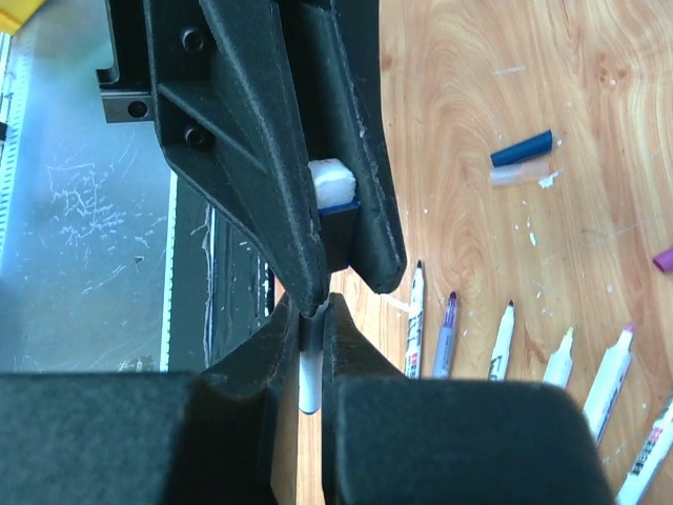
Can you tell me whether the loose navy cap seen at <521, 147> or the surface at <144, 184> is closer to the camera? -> The loose navy cap seen at <521, 147>.
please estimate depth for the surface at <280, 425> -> Around 6.8 cm.
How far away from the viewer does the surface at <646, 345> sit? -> Around 24.0 cm.
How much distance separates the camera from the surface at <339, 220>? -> Around 10.3 cm.
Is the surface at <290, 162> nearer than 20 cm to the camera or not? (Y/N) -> Y.
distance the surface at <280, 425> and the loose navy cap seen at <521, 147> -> Around 27.5 cm.
